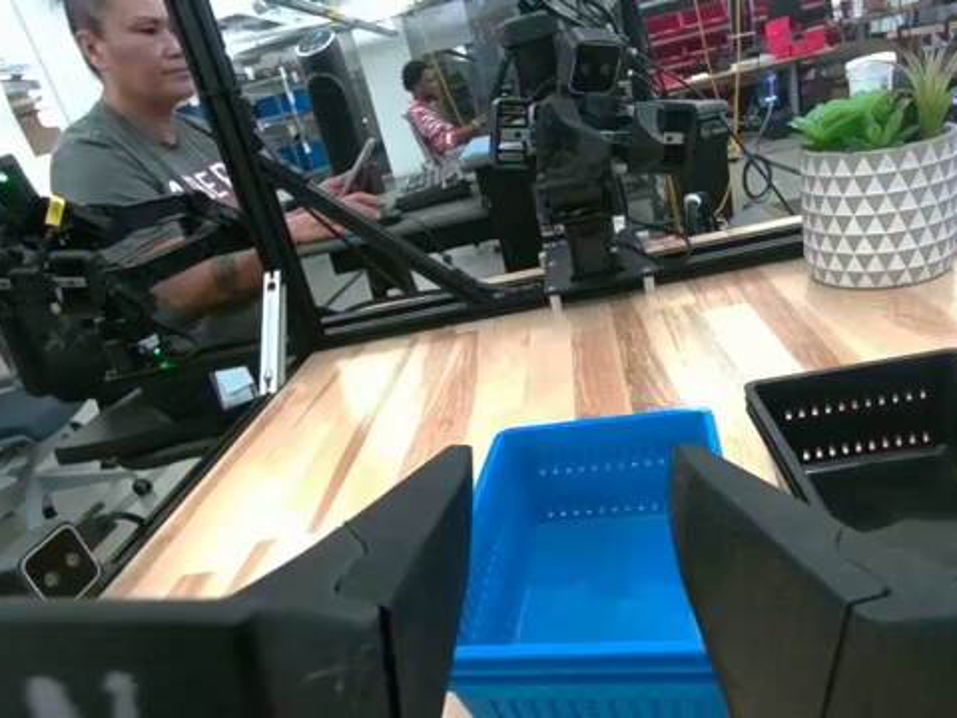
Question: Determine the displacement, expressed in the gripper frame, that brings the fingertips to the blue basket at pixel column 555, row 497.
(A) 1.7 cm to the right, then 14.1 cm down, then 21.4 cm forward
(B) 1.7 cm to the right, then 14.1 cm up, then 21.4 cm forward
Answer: A

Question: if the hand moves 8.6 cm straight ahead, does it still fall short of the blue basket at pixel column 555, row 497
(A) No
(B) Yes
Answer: B

